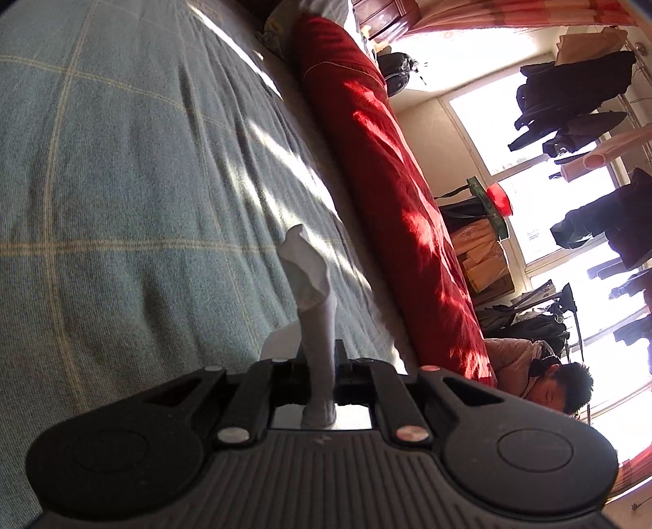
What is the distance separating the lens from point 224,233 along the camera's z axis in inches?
9.59

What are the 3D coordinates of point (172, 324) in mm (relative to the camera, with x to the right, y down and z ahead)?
(-91, 29, 167)

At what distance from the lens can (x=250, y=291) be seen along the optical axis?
24.5 cm

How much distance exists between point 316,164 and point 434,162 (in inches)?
74.87

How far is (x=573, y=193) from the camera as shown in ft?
5.506

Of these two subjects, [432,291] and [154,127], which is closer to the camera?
[154,127]

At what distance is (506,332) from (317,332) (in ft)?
6.140

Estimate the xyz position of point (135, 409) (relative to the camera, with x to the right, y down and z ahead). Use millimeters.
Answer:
(-49, 35, 63)

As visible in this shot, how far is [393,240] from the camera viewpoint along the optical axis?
59.9 centimetres

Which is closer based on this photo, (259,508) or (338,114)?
(259,508)

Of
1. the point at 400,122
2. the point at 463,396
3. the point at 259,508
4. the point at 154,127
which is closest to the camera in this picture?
the point at 259,508

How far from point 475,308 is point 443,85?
1665 millimetres

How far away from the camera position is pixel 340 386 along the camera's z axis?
0.096 metres

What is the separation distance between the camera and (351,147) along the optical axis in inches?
24.01

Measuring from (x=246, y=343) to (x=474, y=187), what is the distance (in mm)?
1822

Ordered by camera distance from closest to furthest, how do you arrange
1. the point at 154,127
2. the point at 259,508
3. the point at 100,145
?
1. the point at 259,508
2. the point at 100,145
3. the point at 154,127

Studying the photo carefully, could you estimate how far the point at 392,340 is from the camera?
1.665 feet

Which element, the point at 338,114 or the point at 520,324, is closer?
the point at 338,114

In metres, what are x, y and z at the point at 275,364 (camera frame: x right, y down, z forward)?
(-0.016, 0.029, 0.097)

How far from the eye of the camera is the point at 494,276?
1.531m

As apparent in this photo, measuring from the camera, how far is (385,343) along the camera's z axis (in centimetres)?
47.8

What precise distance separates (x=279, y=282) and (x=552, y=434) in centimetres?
26.0

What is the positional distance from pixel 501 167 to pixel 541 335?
130.2 centimetres
